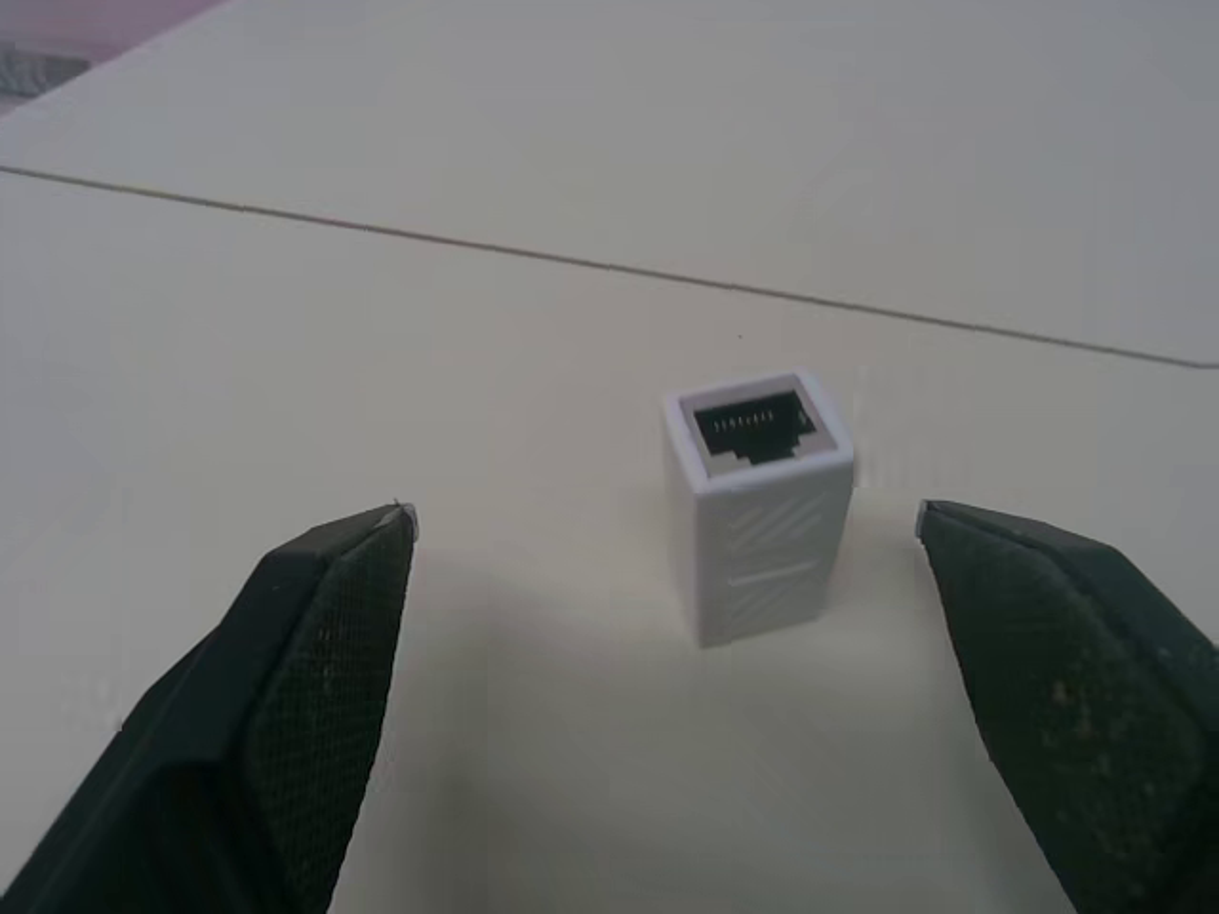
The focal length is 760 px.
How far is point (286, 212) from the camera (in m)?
0.204
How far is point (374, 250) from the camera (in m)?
0.189
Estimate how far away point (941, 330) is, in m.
0.154
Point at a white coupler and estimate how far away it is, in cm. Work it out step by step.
Location: (760, 503)
Edges: (694, 517), (853, 493)
Span in pixels = √((853 − 694)² + (517 − 493)²) = 161 px
True span ≈ 2.1 cm
Depth = focal length × true span ÷ span in pixels = 760 × 2.1 ÷ 161 = 9.9 cm
